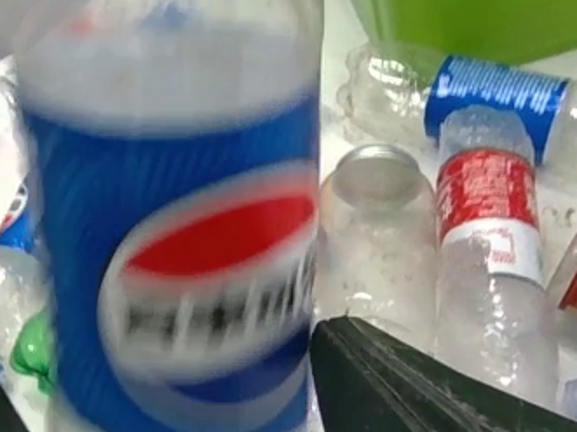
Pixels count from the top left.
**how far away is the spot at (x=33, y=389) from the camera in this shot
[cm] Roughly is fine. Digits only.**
50

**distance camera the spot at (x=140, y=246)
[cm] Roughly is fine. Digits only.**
11

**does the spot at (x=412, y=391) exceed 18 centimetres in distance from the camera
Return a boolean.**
false

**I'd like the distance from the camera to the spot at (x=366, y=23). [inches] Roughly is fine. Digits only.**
25

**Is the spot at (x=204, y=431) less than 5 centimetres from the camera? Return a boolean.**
false

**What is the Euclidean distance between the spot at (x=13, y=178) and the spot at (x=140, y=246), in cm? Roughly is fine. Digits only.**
56

